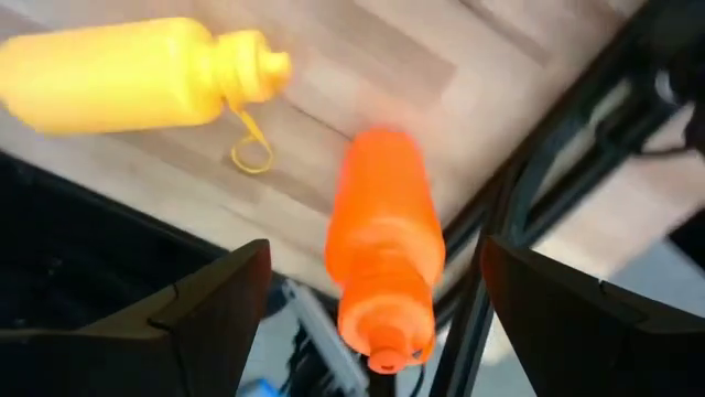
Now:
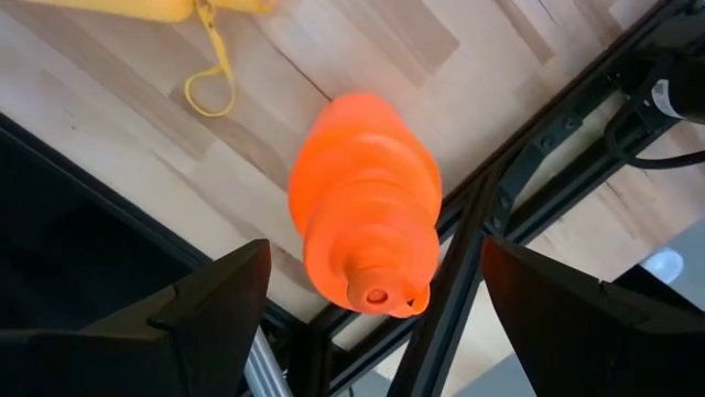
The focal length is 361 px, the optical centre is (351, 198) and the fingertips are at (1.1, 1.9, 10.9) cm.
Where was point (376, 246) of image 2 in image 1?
[388, 328]
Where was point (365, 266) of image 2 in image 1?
[381, 345]
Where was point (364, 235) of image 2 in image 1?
[380, 320]
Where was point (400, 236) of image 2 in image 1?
[405, 319]
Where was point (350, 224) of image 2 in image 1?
[369, 313]
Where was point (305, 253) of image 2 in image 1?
[340, 324]
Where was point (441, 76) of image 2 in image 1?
[445, 99]
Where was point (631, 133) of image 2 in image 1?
[639, 123]
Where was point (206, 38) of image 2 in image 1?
[238, 118]
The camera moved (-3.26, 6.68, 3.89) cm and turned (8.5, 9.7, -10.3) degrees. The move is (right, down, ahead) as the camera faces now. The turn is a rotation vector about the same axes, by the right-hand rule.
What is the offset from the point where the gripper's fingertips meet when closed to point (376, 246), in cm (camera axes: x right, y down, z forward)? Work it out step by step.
Same point in image 1: (388, 328)
Lens distortion: small
Corrected for the turn = (388, 328) rotated by (-8.5, -9.7, 10.3) degrees = (297, 392)
Disparity in y = 392 - 246 = 146 px
Pixels from centre = 392 - 198 = 194 px
Depth = (focal length · move down - pixels from centre · move ahead) / disparity = (361 · 6.68 - 194 · 3.89) / 146 = (2411.48 - 754.66) / 146 = 1656.82 / 146 = 11.3 cm
Right of the camera = (x - centre x) · depth / focal length = (376 - 351) · 11.3 / 361 = 0.8 cm
Down from the camera = (y - centre y) · depth / focal length = (246 - 198) · 11.3 / 361 = 1.5 cm
From the fingertips = (right, down, depth) - fingertips = (0.8, 1.5, 11.3) - (1.1, 1.9, 10.9) = (-0.3, -0.4, 0.4) cm
Is that point where the fingertips would close? maybe
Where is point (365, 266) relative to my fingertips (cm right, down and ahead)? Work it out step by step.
Same point in image 1: (381, 345)
Lens distortion: small
Corrected for the turn = (381, 345) rotated by (-8.5, -9.7, 10.3) degrees = (286, 411)
Disparity in y = 411 - 266 = 145 px
Pixels from centre = 411 - 198 = 213 px
Depth = (focal length · move down - pixels from centre · move ahead) / disparity = (361 · 6.68 - 213 · 3.89) / 145 = (2411.48 - 828.57) / 145 = 1582.91 / 145 = 10.9 cm
Right of the camera = (x - centre x) · depth / focal length = (365 - 351) · 10.9 / 361 = 0.4 cm
Down from the camera = (y - centre y) · depth / focal length = (266 - 198) · 10.9 / 361 = 2.1 cm
From the fingertips = (right, down, depth) - fingertips = (0.4, 2.1, 10.9) - (1.1, 1.9, 10.9) = (-0.7, 0.2, 0.0) cm
Is that point where the fingertips would close? yes
